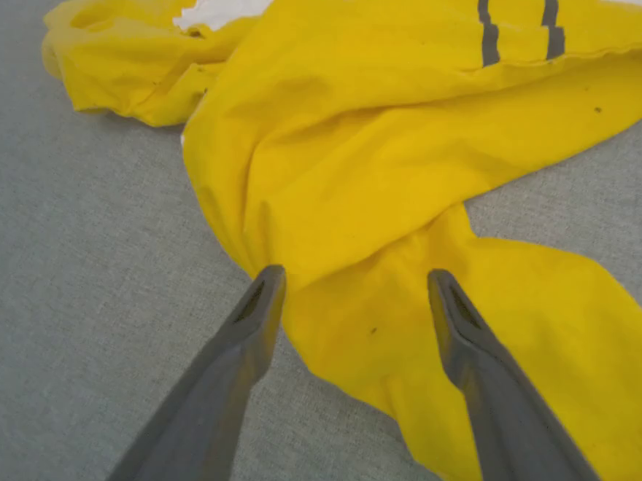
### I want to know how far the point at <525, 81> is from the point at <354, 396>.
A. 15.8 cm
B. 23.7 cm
A.

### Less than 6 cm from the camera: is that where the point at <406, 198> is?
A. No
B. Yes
A.

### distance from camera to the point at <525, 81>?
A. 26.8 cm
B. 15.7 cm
B.

